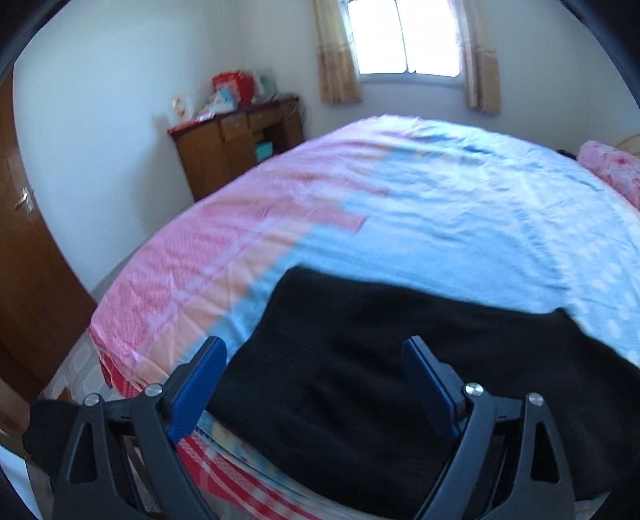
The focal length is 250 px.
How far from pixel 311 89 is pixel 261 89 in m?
0.490

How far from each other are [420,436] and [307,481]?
0.201 ft

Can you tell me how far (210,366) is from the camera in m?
0.090

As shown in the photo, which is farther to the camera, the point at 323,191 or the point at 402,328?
the point at 323,191

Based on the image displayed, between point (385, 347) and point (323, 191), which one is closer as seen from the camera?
point (385, 347)

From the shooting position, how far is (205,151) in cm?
148.1

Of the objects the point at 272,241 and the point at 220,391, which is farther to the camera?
the point at 272,241

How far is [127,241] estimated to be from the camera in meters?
1.414

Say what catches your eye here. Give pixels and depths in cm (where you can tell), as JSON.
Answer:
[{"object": "wooden dresser", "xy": [239, 140], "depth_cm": 151.9}, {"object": "window", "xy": [404, 36]}, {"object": "brown door", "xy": [24, 256]}, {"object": "bed", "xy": [440, 208], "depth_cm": 30.0}, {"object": "pink pillow", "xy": [612, 168]}]

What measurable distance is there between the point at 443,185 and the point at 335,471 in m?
0.430

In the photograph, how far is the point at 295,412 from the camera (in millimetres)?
108

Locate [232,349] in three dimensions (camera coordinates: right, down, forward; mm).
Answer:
(-56, 53, 160)

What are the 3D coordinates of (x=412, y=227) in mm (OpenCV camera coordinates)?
(115, -54, 265)

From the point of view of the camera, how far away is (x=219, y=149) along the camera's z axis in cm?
142.8

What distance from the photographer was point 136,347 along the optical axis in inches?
6.75

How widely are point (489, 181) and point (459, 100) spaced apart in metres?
1.855

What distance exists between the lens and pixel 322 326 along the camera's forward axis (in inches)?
5.76

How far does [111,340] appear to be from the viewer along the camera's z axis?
0.185 m
